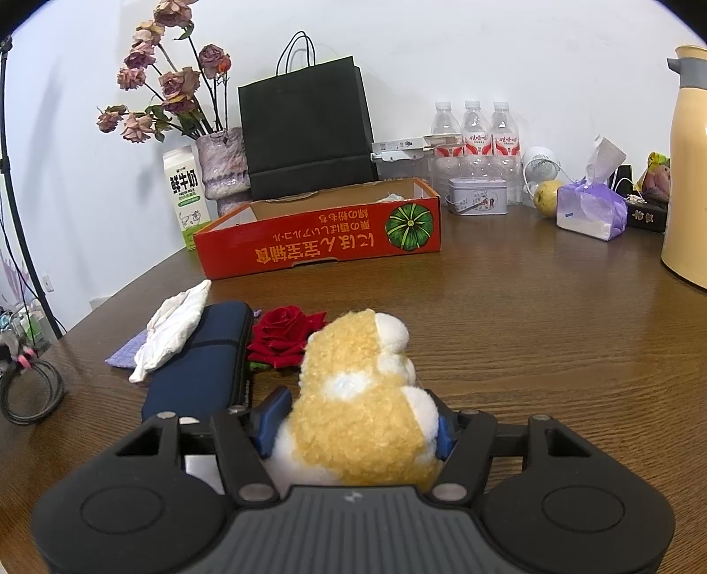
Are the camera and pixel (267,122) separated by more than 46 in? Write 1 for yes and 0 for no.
0
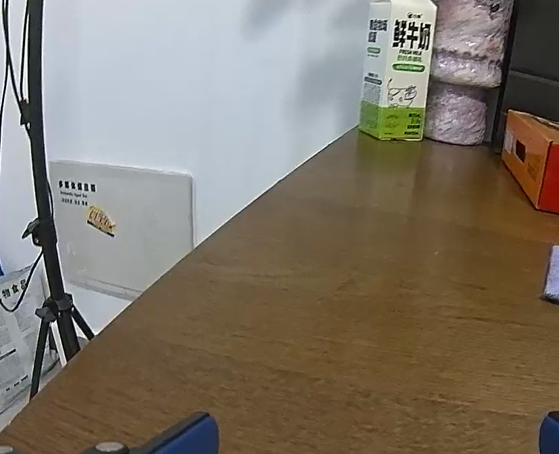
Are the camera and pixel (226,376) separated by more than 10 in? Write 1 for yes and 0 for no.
0
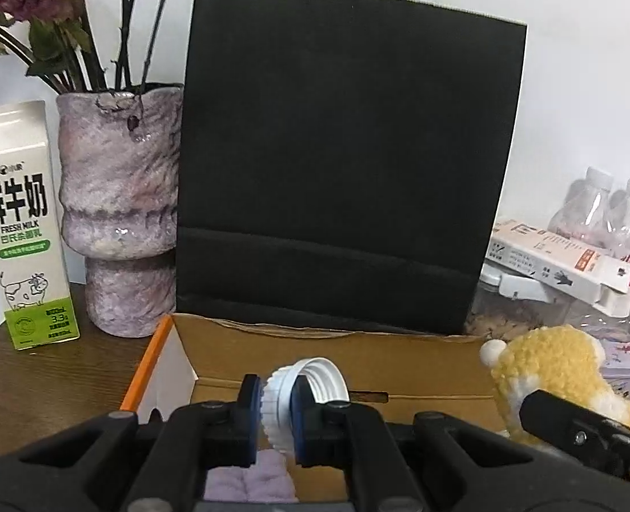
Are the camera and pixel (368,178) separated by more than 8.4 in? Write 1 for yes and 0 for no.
1
